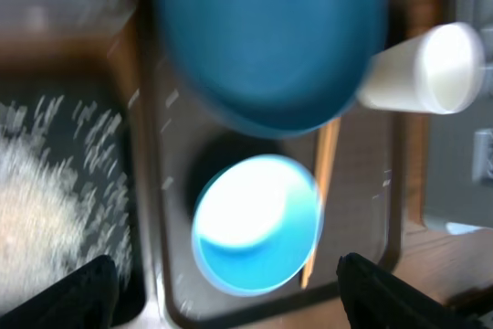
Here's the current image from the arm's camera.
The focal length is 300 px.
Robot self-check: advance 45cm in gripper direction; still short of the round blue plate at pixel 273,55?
no
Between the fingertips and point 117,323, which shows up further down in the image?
point 117,323
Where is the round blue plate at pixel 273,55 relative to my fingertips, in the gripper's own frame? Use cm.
4.7cm to the right / 4.1cm up / 23.6cm forward
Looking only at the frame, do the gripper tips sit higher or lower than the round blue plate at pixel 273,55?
lower
